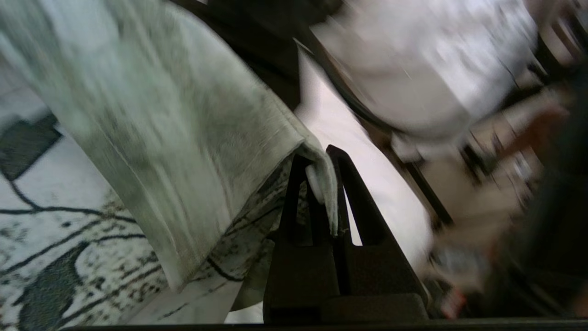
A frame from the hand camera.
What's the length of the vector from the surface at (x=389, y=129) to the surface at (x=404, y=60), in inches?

approximately 9.0 in

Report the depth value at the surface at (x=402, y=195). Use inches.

approximately 19.9 in

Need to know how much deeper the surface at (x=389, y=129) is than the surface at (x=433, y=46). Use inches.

approximately 6.0 in

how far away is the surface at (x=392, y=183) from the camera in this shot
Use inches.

approximately 19.6 in

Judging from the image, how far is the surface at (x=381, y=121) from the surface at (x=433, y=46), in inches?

approximately 10.3 in

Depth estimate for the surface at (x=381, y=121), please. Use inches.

approximately 39.2 in

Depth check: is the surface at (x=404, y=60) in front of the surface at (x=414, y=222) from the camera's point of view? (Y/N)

N

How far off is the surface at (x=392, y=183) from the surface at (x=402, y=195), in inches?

approximately 1.2 in

